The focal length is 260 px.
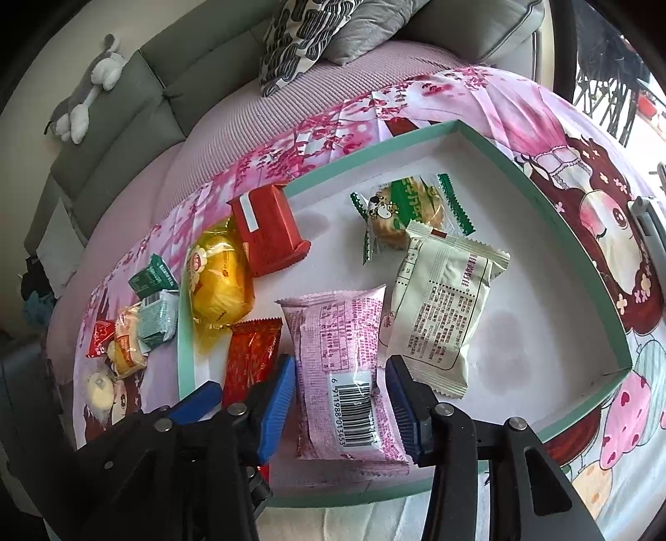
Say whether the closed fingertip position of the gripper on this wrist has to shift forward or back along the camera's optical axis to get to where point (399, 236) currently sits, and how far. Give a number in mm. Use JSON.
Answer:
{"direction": "forward", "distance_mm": 29}

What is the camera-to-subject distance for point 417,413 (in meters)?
0.075

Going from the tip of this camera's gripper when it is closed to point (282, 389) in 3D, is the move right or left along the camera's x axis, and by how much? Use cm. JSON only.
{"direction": "left", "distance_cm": 2.3}

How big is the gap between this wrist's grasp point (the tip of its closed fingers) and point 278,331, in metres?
0.056

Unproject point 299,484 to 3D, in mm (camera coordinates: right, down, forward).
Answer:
(-25, 126, 134)

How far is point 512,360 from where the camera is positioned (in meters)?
0.120

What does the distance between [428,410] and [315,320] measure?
2.79 inches

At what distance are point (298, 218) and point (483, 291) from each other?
0.166 m

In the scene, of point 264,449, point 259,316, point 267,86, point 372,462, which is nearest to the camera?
point 264,449

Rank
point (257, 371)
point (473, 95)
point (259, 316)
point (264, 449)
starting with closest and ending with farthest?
point (264, 449), point (257, 371), point (259, 316), point (473, 95)

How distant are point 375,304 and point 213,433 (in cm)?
9.4

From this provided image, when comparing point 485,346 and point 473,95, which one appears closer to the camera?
point 485,346

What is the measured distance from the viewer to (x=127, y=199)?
0.605 m

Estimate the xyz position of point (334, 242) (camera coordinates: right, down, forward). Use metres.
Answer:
(-0.003, -0.040, 0.197)

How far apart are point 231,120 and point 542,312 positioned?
22.74 inches

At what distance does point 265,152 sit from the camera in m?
0.311

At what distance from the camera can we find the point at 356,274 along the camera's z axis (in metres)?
0.179

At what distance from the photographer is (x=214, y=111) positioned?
570 mm

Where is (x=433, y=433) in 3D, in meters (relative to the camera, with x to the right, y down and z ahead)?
(0.031, 0.045, 0.069)

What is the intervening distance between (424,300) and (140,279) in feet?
0.991

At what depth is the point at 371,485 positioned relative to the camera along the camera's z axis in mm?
115

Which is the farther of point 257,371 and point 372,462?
point 257,371

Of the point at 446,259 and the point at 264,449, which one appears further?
the point at 446,259

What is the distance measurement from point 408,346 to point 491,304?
2.37 inches

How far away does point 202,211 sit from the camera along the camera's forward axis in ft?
0.998

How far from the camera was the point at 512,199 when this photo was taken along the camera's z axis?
0.151 m

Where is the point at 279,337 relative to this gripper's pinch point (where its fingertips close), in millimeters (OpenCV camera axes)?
(-40, -7, 38)
